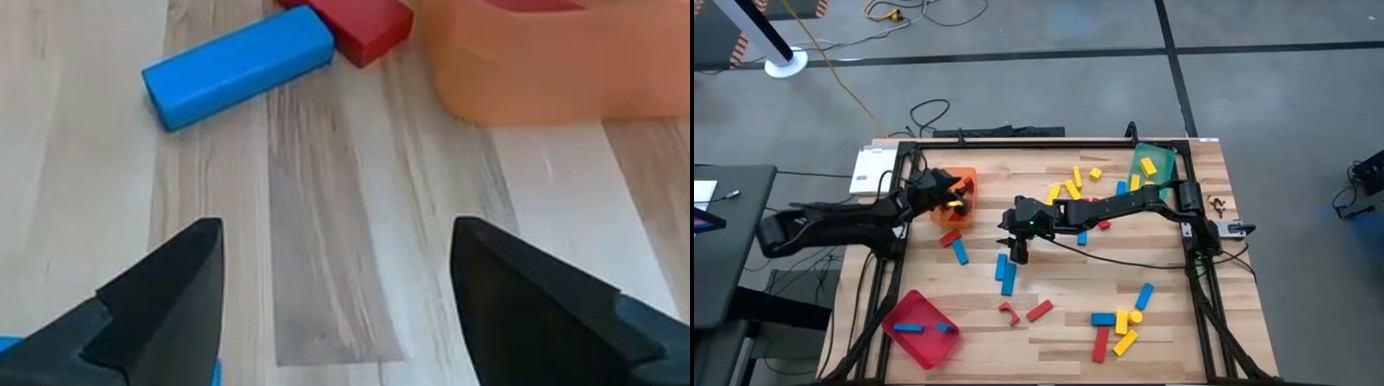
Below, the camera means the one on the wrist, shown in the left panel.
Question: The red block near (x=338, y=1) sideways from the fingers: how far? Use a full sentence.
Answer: The left-right offset of the red block near (x=338, y=1) with respect to the end effector is 1.5 centimetres right.

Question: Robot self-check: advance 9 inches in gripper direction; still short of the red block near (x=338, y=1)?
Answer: no

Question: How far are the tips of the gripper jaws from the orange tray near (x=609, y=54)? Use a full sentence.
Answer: Distance from the claw tips to the orange tray near (x=609, y=54) is estimated at 15.3 centimetres.

